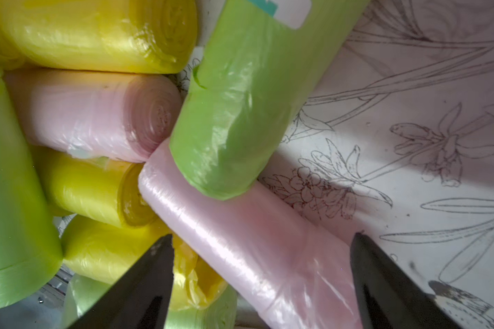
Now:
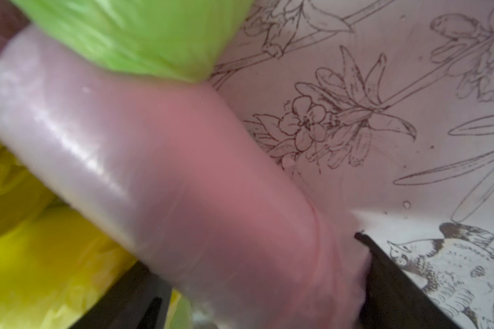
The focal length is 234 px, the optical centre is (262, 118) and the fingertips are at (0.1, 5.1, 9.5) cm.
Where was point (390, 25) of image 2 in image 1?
[359, 128]
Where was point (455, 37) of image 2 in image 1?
[412, 138]
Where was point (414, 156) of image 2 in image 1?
[393, 219]
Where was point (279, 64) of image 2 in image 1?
[287, 146]
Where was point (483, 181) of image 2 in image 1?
[464, 251]
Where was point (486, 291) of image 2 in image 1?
out of view
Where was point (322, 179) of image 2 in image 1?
[322, 224]
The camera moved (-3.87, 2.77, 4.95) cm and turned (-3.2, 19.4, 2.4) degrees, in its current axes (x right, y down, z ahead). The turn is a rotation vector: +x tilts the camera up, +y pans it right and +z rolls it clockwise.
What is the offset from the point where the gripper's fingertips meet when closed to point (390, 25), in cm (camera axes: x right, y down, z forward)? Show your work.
Same point in image 1: (359, 128)
Lens distortion: small
With the camera's turn undone = (359, 128) rotated by (3.2, -19.4, -2.4) degrees = (275, 112)
Disparity in x = 275 - 390 = -115 px
Pixels from centre = 275 - 262 = 13 px
Depth = (focal length · move right - pixels from centre · move ahead) / disparity = (234 · (-3.87) - 13 · 4.95) / (-115) = (-905.58 - 64.35) / (-115) = -969.93 / (-115) = 8.4 cm
Right of the camera ≈ 4.6 cm
Down from the camera ≈ -3.1 cm
From the fingertips = (right, down, depth) - fingertips = (4.6, -3.1, 8.4) - (0.1, 5.1, 9.5) = (4.5, -8.2, -1.1) cm
Between the fingers? no
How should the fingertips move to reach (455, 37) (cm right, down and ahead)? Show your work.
Same point in image 1: (412, 138)
Lens distortion: small
With the camera's turn undone = (412, 138) rotated by (3.2, -19.4, -2.4) degrees = (317, 119)
Disparity in x = 317 - 455 = -138 px
Pixels from centre = 317 - 262 = 55 px
Depth = (focal length · move right - pixels from centre · move ahead) / disparity = (234 · (-3.87) - 55 · 4.95) / (-138) = (-905.58 - 272.25) / (-138) = -1177.83 / (-138) = 8.5 cm
Right of the camera ≈ 7.1 cm
Down from the camera ≈ -2.8 cm
From the fingertips = (right, down, depth) - fingertips = (7.1, -2.8, 8.5) - (0.1, 5.1, 9.5) = (7.0, -7.9, -1.0) cm
Between the fingers? no
